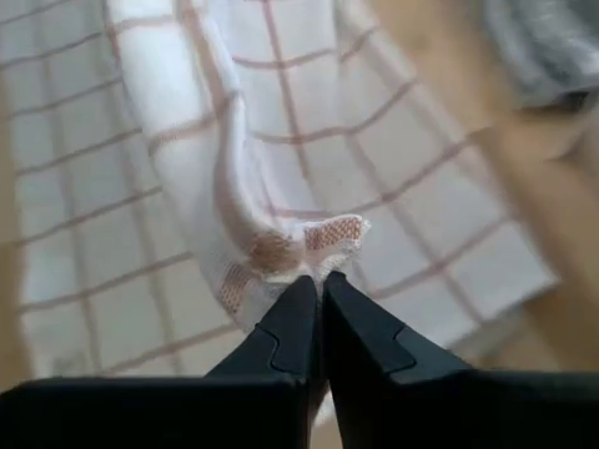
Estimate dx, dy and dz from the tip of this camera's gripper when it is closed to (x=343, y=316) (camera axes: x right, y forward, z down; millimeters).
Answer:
(3, -30, -1)

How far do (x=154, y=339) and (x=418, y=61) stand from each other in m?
0.306

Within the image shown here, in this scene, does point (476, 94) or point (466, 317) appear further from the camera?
point (476, 94)

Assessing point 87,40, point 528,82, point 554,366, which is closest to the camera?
point 554,366

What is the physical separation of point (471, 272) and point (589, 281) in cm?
7.5

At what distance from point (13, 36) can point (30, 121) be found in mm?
116

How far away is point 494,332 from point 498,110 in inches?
6.68

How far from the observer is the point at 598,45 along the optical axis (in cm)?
30.8

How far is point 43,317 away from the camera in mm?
306

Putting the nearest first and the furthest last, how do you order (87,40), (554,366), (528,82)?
(554,366)
(528,82)
(87,40)

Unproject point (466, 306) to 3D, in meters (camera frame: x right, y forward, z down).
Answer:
(0.111, 0.273, 0.055)

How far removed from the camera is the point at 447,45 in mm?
341

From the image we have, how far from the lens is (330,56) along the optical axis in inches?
13.09

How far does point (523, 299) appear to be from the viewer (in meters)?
0.274

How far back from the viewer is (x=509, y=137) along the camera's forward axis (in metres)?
0.311

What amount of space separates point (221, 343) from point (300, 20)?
268 mm

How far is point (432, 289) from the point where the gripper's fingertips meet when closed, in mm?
189

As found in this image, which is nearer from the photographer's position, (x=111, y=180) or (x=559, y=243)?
(x=559, y=243)

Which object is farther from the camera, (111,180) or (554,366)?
(111,180)

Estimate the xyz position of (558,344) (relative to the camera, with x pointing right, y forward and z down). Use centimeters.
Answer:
(16.6, 26.4, 7.7)

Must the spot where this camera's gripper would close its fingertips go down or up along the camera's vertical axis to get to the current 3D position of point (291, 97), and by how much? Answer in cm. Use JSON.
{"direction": "up", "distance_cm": 11.9}

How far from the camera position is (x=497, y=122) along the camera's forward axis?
12.42 inches

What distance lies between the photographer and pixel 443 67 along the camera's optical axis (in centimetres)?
33.5

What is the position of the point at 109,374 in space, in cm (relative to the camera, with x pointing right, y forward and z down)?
(-13.9, 28.7, 11.0)

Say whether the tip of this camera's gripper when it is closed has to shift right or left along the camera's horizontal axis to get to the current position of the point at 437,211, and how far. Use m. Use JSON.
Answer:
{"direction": "right", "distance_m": 0.093}

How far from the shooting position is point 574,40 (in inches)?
12.26

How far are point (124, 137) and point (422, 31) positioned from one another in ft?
0.904
